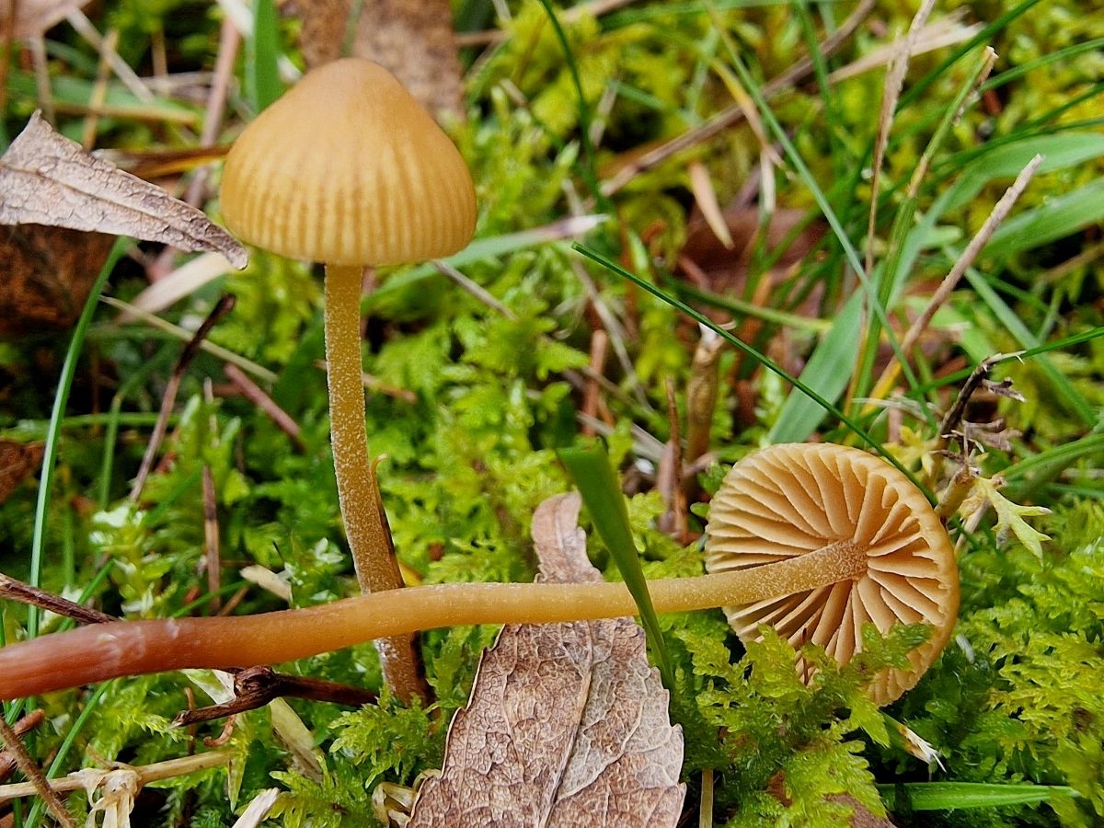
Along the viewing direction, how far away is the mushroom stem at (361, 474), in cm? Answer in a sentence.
The mushroom stem at (361, 474) has a depth from the camera of 7.7 centimeters.
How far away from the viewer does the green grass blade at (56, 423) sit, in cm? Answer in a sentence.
The depth of the green grass blade at (56, 423) is 8.4 centimeters.
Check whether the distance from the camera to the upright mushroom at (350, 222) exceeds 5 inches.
nope
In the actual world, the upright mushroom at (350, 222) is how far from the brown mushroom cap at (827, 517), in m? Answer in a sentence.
The real-world distance between the upright mushroom at (350, 222) and the brown mushroom cap at (827, 517) is approximately 0.035 meters.
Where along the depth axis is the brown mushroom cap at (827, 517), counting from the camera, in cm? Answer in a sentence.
From where the picture was taken, the brown mushroom cap at (827, 517) is about 7.9 centimeters away.
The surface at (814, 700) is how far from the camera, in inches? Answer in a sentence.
From where the picture was taken, the surface at (814, 700) is about 2.8 inches away.
